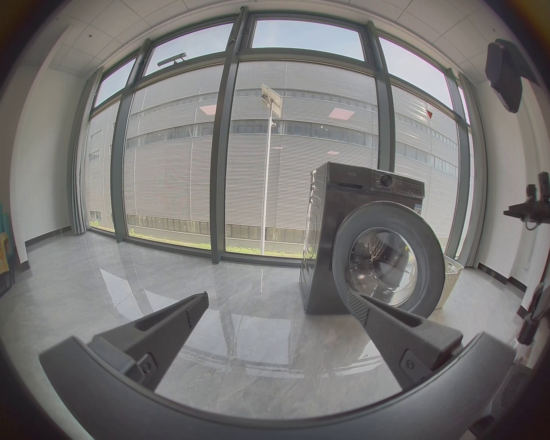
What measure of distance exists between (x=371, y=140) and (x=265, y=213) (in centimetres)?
118.2

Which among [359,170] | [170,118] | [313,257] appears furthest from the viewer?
[170,118]

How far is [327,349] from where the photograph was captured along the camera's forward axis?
1.748 feet

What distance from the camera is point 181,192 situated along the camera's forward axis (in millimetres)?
1289

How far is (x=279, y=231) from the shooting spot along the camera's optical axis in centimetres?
132.3

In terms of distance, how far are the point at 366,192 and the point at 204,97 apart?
1.56 meters

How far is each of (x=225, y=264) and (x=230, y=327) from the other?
680 millimetres

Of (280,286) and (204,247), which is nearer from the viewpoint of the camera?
(280,286)

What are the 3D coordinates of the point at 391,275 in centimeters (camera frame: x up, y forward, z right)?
(-31.8, 67.9, 66.4)

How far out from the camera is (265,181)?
4.081ft

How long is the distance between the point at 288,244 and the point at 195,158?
1.17 metres

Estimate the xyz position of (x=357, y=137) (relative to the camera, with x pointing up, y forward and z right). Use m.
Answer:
(0.734, 1.113, 0.735)

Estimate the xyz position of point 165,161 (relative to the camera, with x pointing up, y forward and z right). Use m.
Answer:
(0.586, 1.228, -1.097)

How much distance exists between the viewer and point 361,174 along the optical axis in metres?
0.58

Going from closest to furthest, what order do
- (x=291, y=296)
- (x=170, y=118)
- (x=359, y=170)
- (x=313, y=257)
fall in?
(x=359, y=170) → (x=313, y=257) → (x=291, y=296) → (x=170, y=118)

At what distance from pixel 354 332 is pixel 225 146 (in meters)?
1.58

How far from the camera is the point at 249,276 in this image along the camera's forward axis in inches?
44.45

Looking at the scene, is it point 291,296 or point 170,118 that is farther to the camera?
point 170,118

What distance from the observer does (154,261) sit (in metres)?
1.12

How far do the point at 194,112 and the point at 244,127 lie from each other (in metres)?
0.55

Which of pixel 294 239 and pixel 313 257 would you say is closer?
pixel 313 257

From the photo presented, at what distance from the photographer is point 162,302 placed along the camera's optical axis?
0.71 metres

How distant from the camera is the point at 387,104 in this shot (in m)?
0.91
